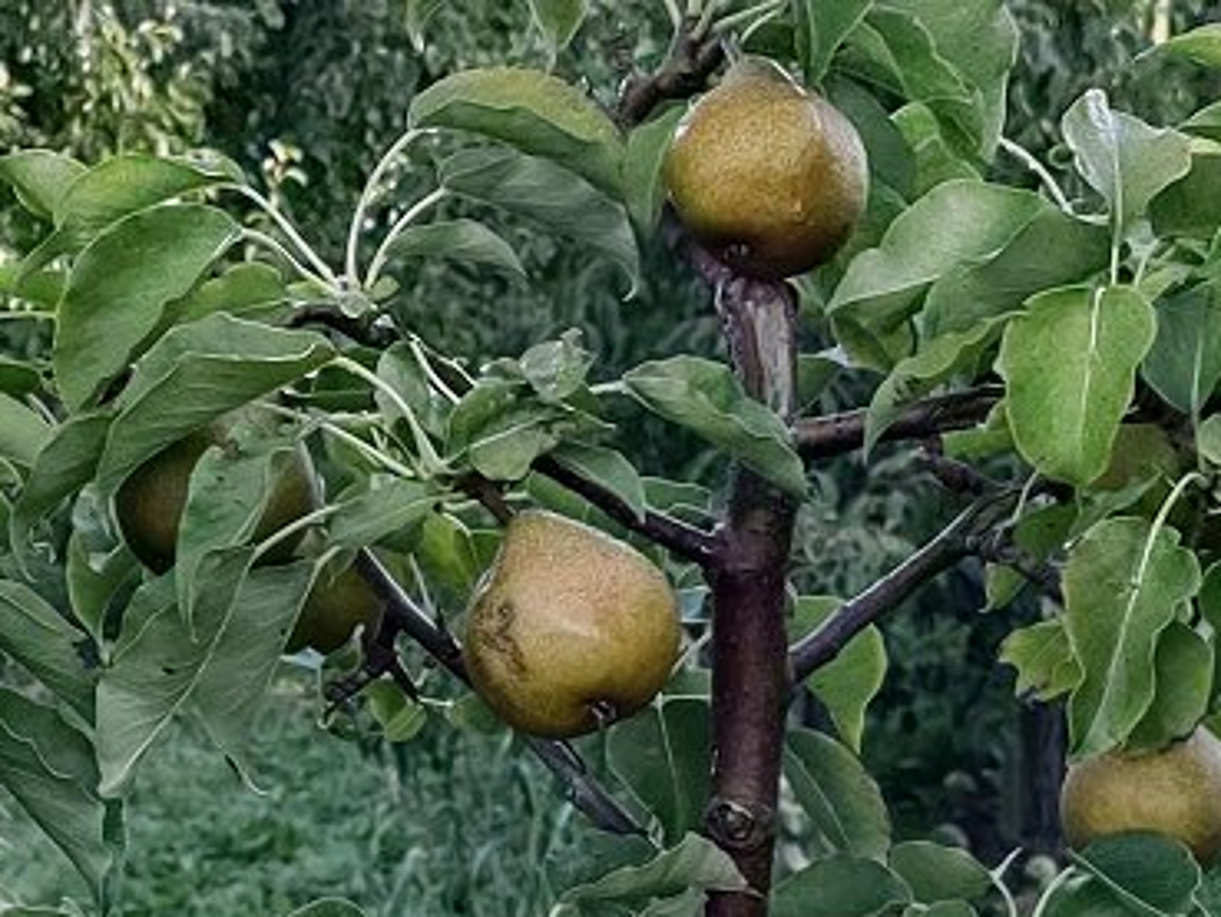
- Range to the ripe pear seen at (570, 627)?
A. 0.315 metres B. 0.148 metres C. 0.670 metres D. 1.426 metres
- D
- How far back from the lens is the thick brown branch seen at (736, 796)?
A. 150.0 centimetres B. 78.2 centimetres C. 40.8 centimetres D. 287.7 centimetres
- A
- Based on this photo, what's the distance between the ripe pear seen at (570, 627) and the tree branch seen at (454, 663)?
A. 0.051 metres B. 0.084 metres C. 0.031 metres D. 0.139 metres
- D
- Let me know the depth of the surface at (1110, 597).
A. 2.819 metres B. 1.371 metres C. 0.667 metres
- B
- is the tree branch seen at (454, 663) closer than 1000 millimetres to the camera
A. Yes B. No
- B
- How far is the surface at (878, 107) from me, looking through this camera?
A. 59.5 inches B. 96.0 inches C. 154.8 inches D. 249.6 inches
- A
